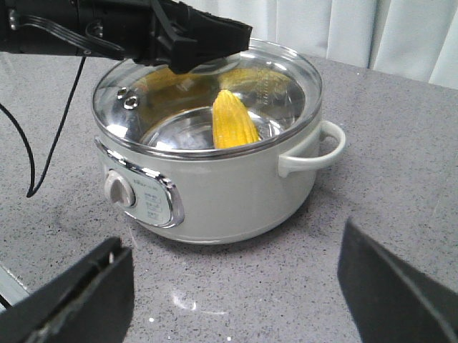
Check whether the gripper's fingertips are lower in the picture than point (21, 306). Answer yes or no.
no
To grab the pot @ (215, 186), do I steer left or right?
left
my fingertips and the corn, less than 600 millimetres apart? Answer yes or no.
yes
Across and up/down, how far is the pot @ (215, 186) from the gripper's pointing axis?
14 millimetres left, 55 millimetres down
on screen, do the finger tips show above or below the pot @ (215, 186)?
below
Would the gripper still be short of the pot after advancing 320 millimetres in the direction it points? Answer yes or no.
no
